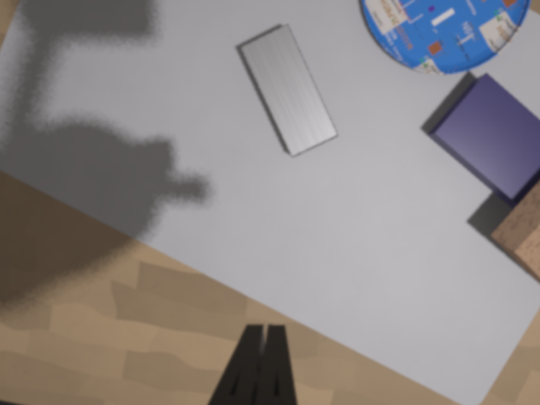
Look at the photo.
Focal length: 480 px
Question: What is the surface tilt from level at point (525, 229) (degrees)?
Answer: 57

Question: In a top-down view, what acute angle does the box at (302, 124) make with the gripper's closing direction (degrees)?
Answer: 64

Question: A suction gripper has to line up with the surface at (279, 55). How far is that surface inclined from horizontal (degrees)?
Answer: 0

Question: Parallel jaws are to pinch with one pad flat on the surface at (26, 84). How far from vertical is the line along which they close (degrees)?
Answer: 0

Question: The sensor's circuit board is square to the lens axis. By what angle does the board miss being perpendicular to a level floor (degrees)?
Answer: 81

